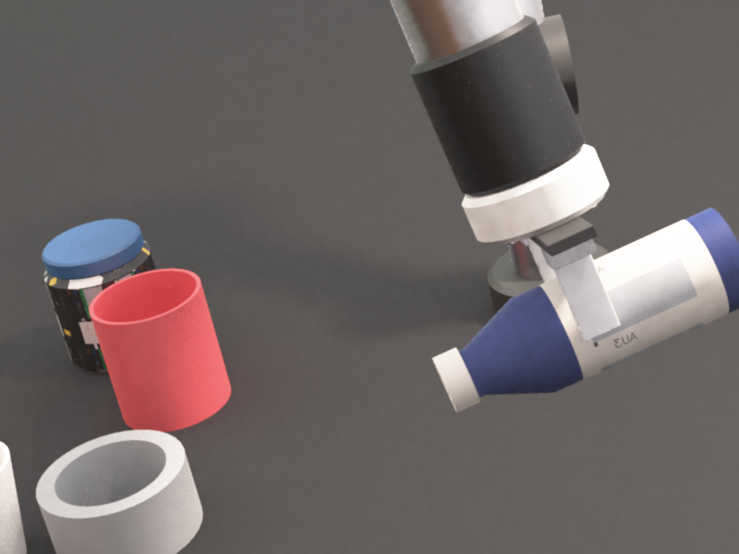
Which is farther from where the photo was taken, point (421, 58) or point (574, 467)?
point (574, 467)

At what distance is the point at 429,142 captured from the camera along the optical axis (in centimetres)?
158.9

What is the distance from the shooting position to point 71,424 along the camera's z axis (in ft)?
4.019

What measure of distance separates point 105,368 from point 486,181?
59.7 centimetres

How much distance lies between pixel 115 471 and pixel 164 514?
85mm

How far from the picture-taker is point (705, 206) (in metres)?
1.334

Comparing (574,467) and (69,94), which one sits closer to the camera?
(574,467)

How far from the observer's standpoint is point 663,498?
3.236 feet

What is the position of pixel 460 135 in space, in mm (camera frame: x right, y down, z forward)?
(43, -67, 759)

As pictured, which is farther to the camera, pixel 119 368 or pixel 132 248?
pixel 132 248

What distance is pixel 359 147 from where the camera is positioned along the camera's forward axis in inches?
63.60

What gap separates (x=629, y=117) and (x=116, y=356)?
61.1cm

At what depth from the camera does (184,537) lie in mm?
1045

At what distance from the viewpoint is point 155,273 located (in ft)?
3.994

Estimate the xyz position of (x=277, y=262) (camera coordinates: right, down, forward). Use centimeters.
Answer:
(-8.1, -1.3, 141.1)

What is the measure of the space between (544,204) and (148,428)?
0.519 meters

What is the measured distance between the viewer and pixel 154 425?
3.885 ft

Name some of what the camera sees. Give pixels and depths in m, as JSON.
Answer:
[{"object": "mug", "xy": [161, 350], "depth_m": 1.155}]
